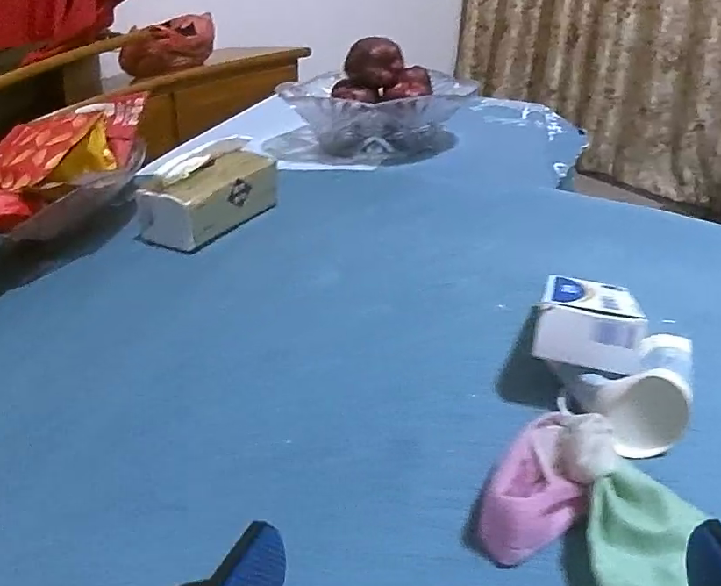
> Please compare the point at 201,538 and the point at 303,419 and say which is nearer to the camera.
point at 201,538
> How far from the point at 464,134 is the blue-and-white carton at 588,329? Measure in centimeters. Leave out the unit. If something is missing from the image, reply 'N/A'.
58.4
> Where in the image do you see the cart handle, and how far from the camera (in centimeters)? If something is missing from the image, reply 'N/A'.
N/A
